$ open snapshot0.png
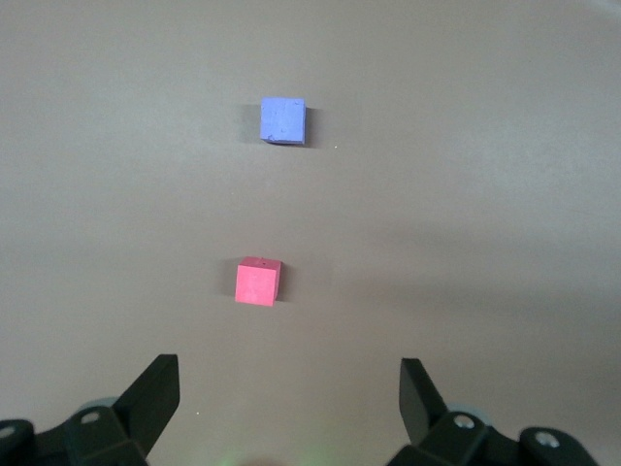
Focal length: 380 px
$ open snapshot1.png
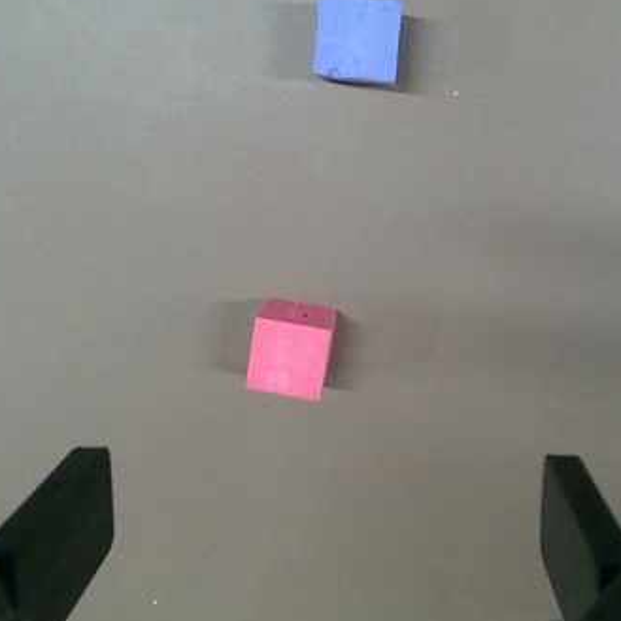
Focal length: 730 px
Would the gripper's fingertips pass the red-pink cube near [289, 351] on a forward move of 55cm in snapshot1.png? yes
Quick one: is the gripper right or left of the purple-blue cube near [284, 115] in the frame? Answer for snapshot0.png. right
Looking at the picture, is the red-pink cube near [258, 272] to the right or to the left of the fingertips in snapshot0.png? left
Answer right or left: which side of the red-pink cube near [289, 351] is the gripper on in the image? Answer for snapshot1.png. right
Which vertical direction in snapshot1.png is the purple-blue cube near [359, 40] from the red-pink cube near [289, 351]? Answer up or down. up
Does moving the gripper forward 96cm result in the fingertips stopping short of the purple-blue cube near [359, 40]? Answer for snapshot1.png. no
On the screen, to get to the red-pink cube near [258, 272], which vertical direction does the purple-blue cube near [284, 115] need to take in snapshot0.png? down
